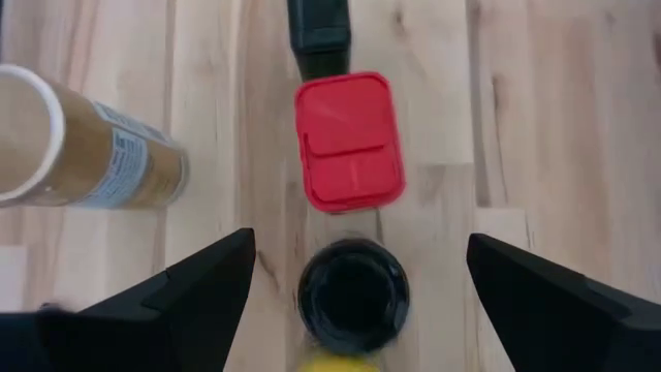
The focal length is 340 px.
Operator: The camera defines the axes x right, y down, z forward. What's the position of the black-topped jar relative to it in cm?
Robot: (0.8, 4.1, 12.9)
